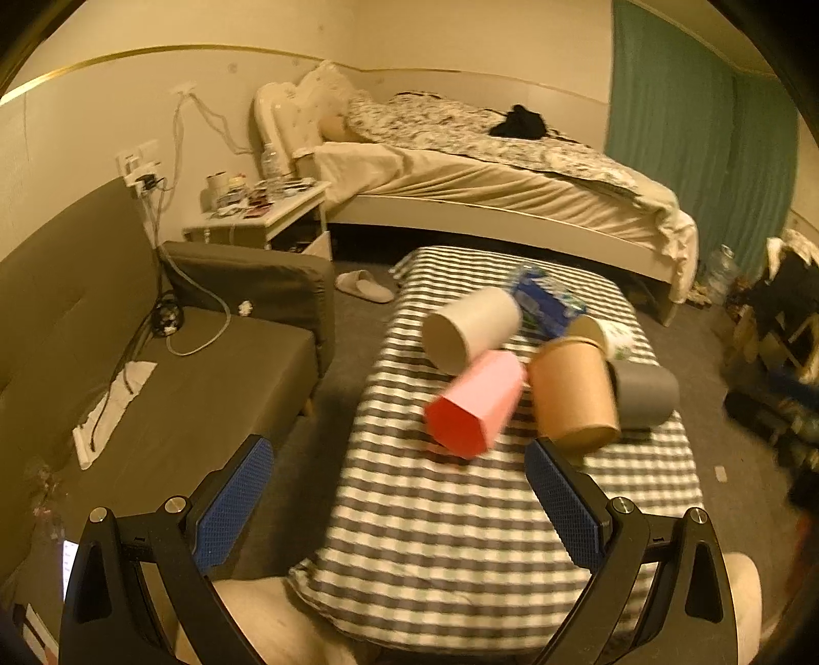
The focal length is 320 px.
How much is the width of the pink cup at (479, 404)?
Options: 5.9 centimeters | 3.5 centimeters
5.9 centimeters
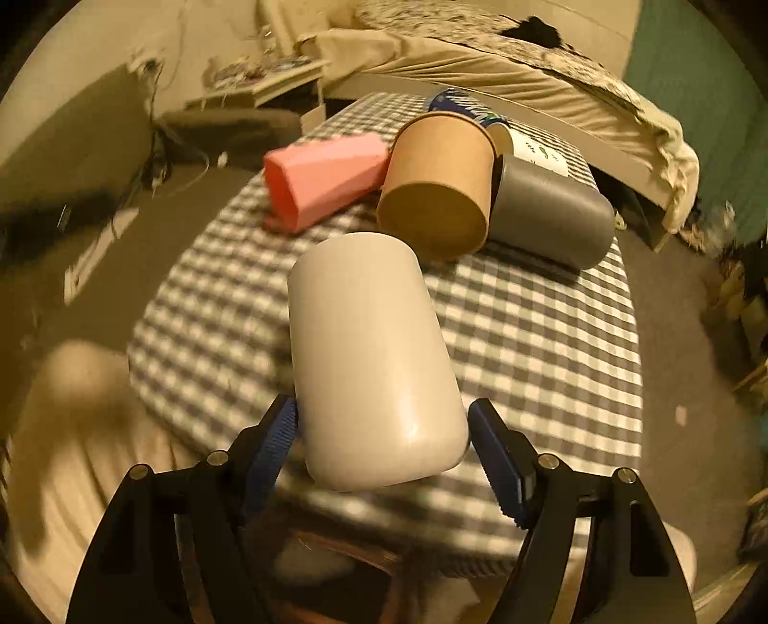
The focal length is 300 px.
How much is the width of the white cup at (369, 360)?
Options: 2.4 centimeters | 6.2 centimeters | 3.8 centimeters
6.2 centimeters
